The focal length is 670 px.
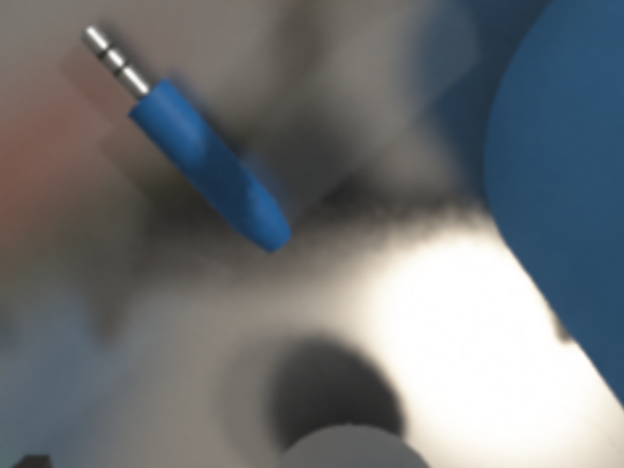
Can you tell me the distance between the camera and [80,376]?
0.473 ft

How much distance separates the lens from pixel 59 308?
5.41 inches

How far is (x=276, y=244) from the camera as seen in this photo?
0.411ft

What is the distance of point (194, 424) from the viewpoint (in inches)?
5.90

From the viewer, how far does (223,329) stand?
14.1 cm

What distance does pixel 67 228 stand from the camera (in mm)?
131

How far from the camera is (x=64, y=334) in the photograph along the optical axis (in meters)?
0.140

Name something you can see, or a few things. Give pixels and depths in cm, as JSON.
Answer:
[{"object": "plug", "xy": [194, 149], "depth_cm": 11.7}]

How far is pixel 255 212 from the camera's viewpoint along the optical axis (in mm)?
121
